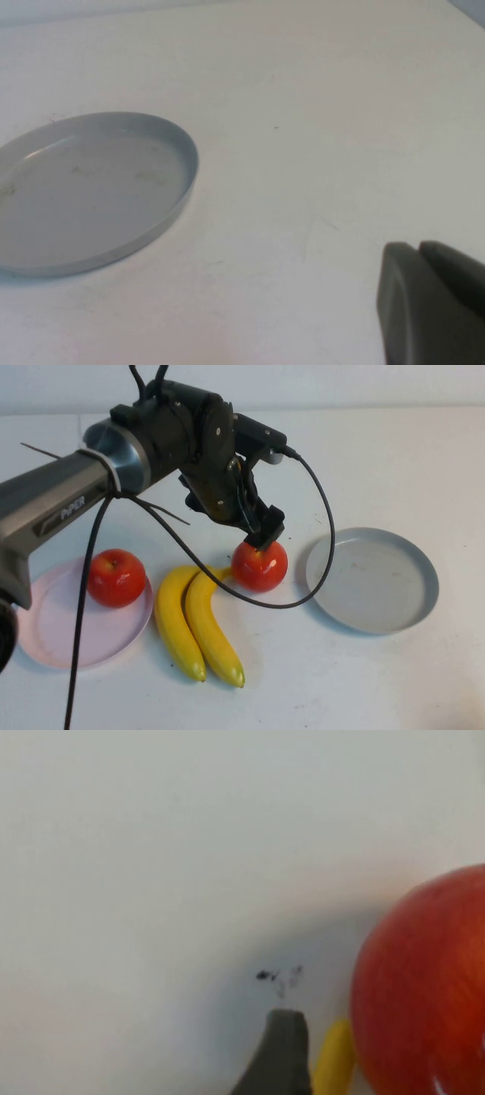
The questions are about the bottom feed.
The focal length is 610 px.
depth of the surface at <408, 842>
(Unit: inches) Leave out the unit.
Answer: 8.4
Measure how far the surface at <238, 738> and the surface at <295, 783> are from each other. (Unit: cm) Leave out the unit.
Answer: 2.6
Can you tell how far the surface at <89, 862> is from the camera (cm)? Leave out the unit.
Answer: 22.5
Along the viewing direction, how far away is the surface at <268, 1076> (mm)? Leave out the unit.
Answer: 85
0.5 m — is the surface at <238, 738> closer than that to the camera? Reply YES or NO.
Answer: YES
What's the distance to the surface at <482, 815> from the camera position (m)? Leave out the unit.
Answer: 0.211
